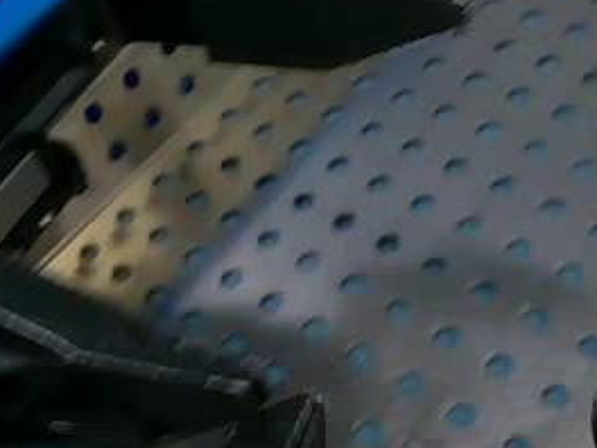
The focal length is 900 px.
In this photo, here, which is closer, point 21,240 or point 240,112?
point 21,240

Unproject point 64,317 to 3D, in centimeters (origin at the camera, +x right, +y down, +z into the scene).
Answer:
(-2.5, 1.0, 9.6)

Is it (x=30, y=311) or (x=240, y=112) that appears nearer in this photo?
(x=30, y=311)

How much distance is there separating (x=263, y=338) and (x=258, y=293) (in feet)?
0.047

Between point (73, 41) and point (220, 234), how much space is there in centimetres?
9.6

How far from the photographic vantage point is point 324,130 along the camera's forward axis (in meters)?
0.264

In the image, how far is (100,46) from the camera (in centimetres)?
16.3

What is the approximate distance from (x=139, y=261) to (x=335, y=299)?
5.9cm

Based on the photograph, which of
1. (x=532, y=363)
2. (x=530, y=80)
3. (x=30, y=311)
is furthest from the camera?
(x=530, y=80)

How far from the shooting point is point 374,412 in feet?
0.664

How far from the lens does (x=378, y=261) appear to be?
0.753 feet

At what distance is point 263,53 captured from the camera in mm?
157

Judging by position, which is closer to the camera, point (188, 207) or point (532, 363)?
point (532, 363)

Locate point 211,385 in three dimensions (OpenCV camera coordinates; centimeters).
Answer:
(-0.9, 1.7, 9.1)

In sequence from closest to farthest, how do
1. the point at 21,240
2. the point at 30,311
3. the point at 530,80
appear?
the point at 30,311
the point at 21,240
the point at 530,80

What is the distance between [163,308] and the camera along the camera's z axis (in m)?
0.238

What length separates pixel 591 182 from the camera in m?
0.227

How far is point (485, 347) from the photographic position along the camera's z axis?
20.5 centimetres

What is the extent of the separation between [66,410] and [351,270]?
138mm

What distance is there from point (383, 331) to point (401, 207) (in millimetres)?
39

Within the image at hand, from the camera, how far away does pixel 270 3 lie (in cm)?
14.9

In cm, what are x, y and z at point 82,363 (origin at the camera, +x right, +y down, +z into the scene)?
(-2.2, 1.4, 9.1)

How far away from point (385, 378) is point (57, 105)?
9.6 cm
